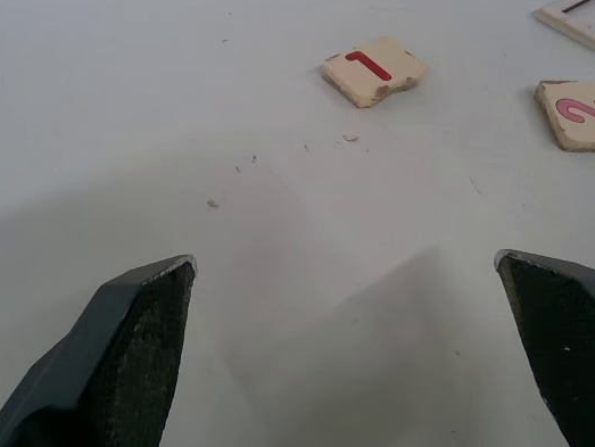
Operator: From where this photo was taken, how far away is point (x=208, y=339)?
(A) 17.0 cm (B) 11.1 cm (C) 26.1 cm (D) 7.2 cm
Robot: B
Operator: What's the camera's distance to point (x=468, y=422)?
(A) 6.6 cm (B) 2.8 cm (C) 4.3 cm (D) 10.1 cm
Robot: D
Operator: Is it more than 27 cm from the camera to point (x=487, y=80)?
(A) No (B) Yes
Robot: A
